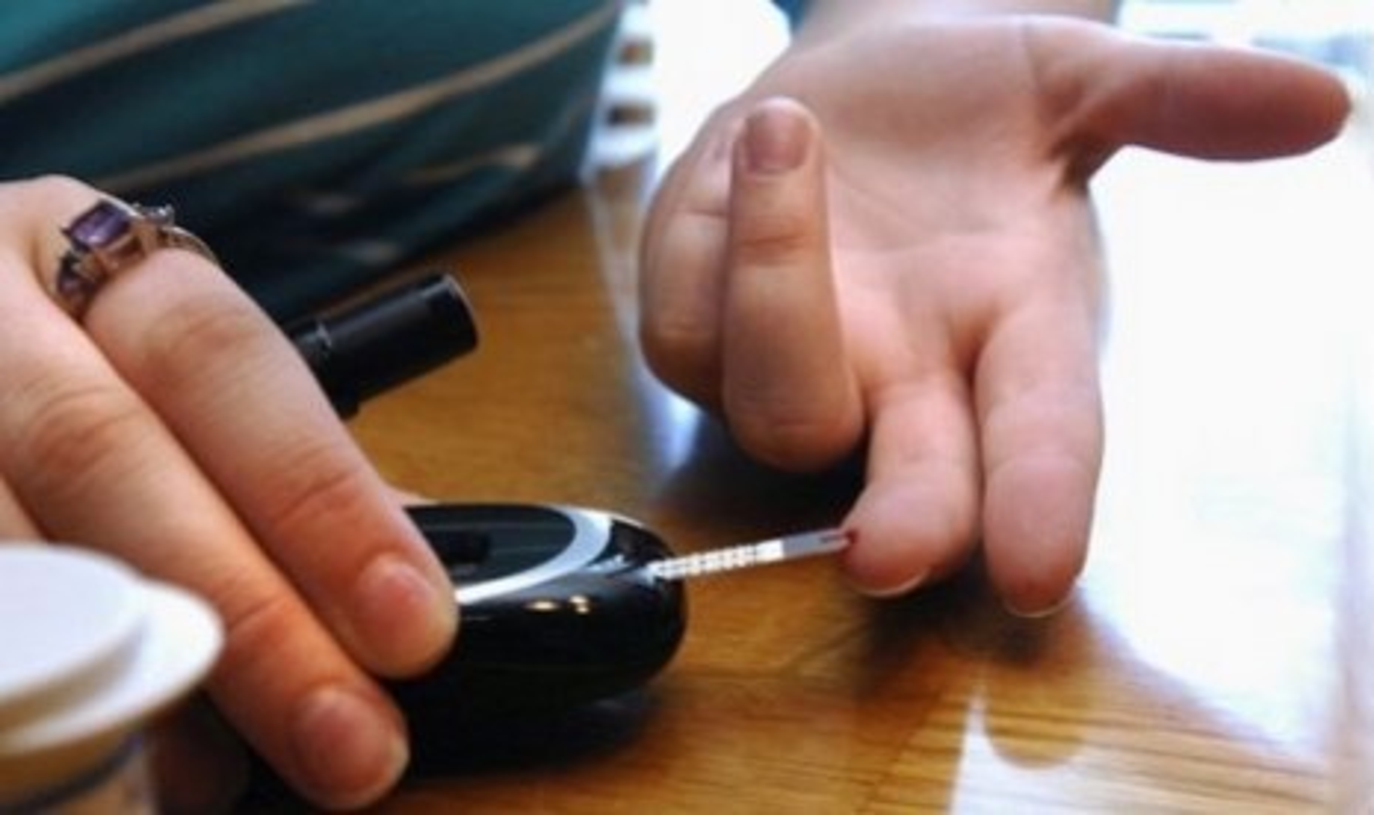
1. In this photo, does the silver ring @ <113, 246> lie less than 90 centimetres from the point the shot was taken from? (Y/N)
Y
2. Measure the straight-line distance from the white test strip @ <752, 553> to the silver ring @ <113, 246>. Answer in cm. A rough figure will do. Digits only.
11
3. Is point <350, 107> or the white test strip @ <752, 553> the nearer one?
white test strip @ <752, 553>
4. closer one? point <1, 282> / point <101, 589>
point <101, 589>
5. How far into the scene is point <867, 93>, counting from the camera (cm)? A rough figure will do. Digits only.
60
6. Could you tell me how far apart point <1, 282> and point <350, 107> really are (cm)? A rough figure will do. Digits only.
19
